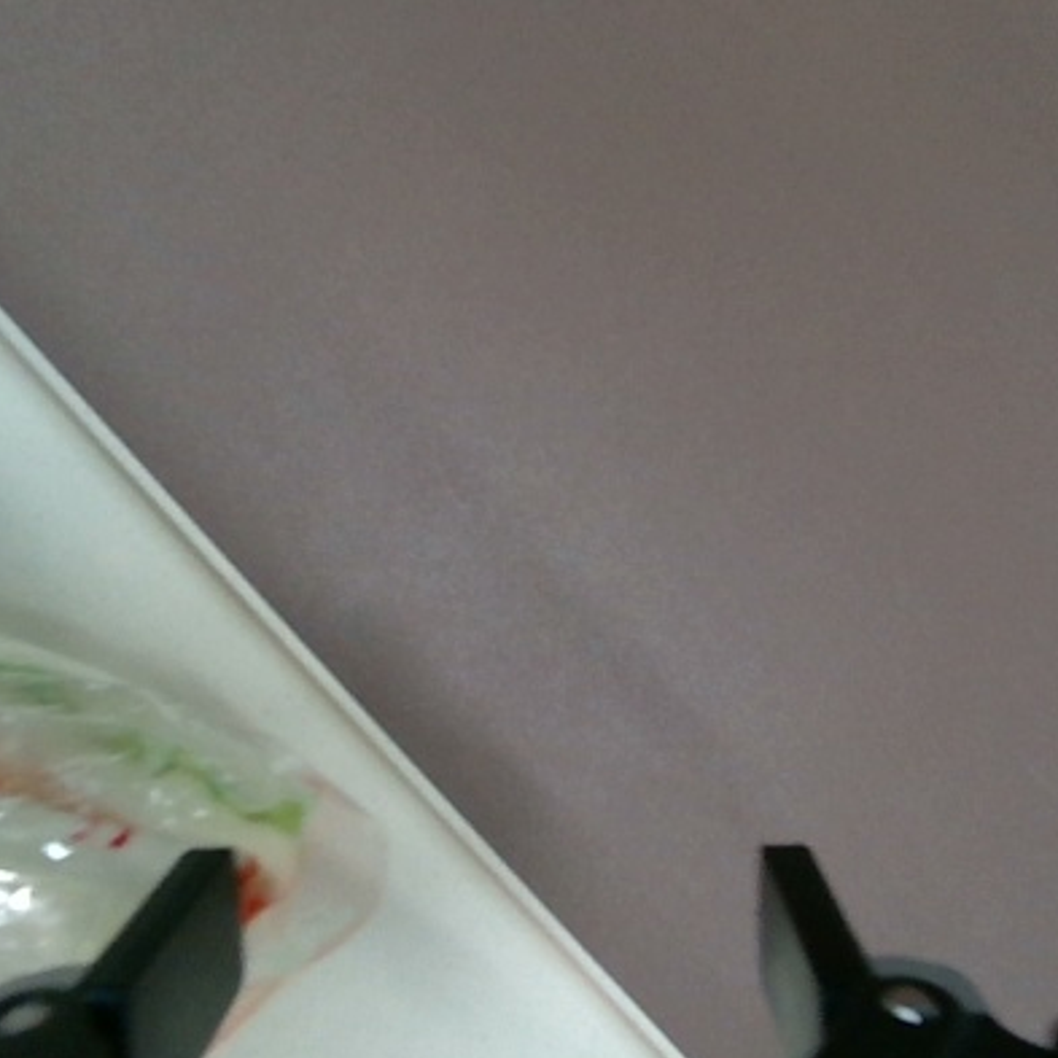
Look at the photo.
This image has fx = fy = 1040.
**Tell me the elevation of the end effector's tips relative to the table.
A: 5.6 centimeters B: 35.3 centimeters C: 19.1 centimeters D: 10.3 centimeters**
D

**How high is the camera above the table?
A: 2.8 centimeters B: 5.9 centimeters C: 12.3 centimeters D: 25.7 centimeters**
D

